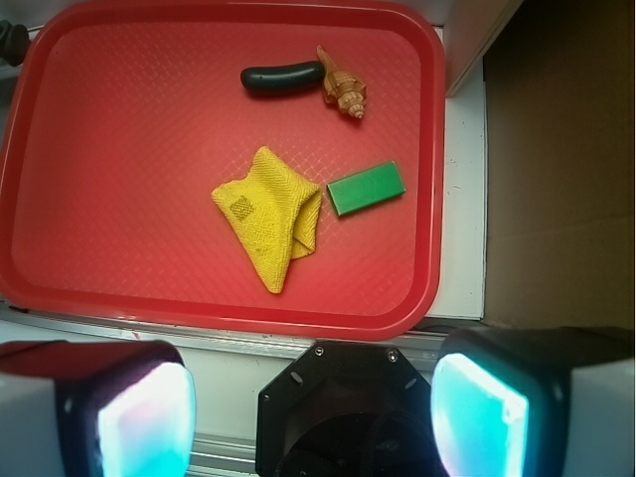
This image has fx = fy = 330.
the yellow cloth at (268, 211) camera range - 271 millimeters
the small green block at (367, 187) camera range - 281 millimeters
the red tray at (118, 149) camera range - 301 millimeters
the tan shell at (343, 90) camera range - 280 millimeters
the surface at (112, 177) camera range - 299 millimeters
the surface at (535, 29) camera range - 214 millimeters
